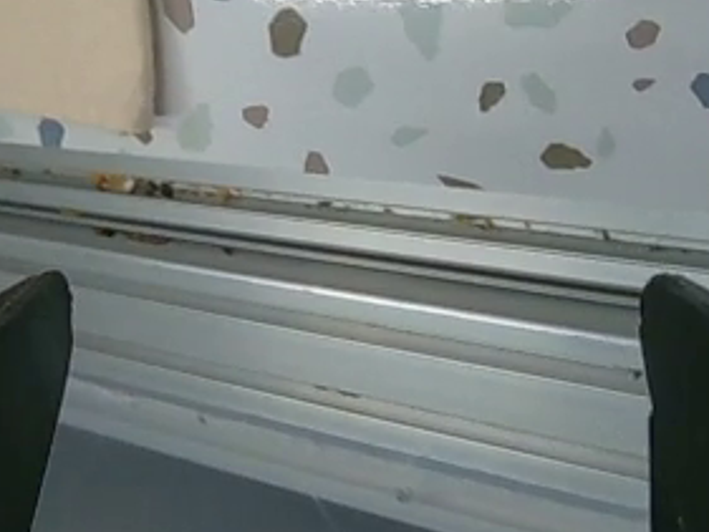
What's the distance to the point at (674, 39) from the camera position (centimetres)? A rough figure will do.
Roughly 23 cm.
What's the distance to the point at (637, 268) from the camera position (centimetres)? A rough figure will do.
Roughly 27 cm.
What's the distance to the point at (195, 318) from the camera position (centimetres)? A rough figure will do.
Roughly 36 cm.
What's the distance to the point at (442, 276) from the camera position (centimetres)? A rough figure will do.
Roughly 30 cm.
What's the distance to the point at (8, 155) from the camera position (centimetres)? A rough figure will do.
Roughly 38 cm.
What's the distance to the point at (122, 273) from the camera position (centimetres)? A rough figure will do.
Roughly 37 cm.
